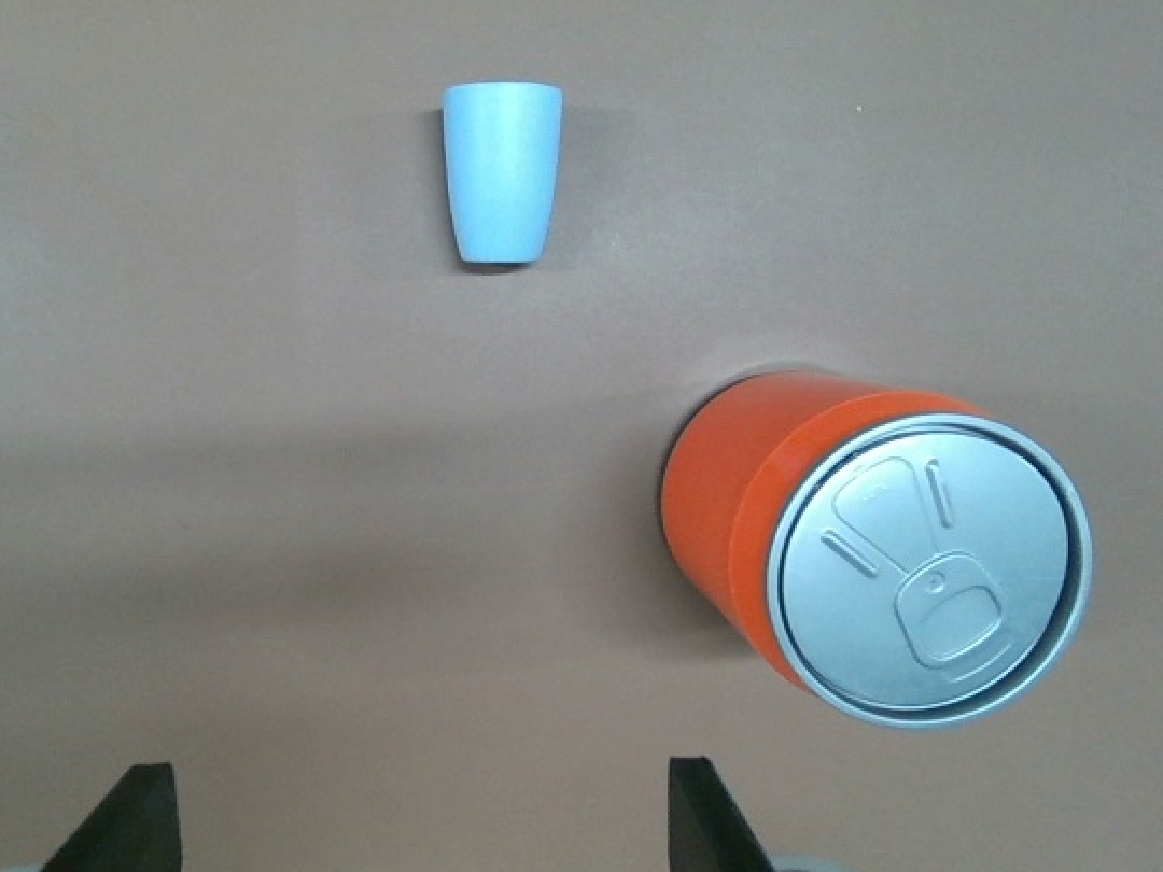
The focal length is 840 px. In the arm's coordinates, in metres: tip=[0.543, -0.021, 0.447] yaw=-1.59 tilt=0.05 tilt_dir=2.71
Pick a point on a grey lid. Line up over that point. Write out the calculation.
Grey lid: pixel (931, 552)
Spot straight below the gripper: (470, 451)
Offset right in the picture: about 0.236 m
Offset up in the picture: about -0.026 m
Picture right, in the arm's axes = (cos(yaw), sin(yaw)) = (cos(-1.59), sin(-1.59)) = (-0.019, -1.000)
Picture up, in the arm's axes = (-sin(yaw), cos(yaw)) = (1.000, -0.019)
Move = offset right * picture right + offset up * picture up = 0.236 * (-0.019, -1.000) + (-0.026) * (1.000, -0.019) = (-0.030, -0.236) m
New position = tip + move = (0.543, -0.021) + (-0.030, -0.236) = (0.513, -0.257) m
Length of the move = sqrt((-0.030)^2 + (-0.236)^2) = 0.238 m
Lined up before the move (within 0.02 m)? 0.238 >= 0.02, so no
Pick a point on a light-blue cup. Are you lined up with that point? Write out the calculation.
Light-blue cup: pixel (500, 121)
Spot straight below the gripper: (470, 451)
Offset right in the picture: about 0.024 m
Offset up in the picture: about 0.211 m
Picture right, in the arm's axes = (cos(yaw), sin(yaw)) = (cos(-1.59), sin(-1.59)) = (-0.019, -1.000)
Picture up, in the arm's axes = (-sin(yaw), cos(yaw)) = (1.000, -0.019)
Move = offset right * picture right + offset up * picture up = 0.024 * (-0.019, -1.000) + 0.211 * (1.000, -0.019) = (0.211, -0.028) m
New position = tip + move = (0.543, -0.021) + (0.211, -0.028) = (0.754, -0.049) m
Length of the move = sqrt(0.211^2 + (-0.028)^2) = 0.213 m
Lined up (within 0.02 m)? 0.213 >= 0.02, so no
